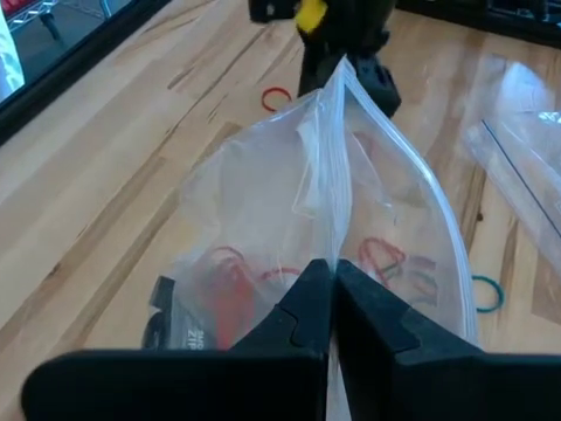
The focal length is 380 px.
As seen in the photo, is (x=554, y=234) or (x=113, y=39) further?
(x=113, y=39)

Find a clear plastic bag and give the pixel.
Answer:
(258, 198)

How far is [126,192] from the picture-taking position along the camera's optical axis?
0.341m

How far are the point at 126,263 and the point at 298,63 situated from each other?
0.292 metres

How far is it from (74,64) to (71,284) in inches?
10.38

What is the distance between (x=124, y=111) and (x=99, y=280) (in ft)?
0.620

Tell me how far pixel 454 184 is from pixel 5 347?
1.258 ft

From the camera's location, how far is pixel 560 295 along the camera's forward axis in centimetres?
28.6

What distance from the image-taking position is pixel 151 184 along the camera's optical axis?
34.6 centimetres

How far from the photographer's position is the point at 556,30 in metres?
0.443

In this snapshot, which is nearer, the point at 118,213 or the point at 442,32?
the point at 118,213

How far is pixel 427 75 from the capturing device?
0.429 m

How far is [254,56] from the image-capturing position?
1.467 ft

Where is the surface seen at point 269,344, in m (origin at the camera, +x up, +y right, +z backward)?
(-0.021, -0.002, -0.060)

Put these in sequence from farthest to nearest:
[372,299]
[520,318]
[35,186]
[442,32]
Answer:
[442,32], [35,186], [520,318], [372,299]

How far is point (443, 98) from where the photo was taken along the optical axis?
0.408m

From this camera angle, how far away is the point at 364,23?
0.274 meters

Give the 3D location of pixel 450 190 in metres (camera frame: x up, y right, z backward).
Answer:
(0.019, 0.155, -0.342)
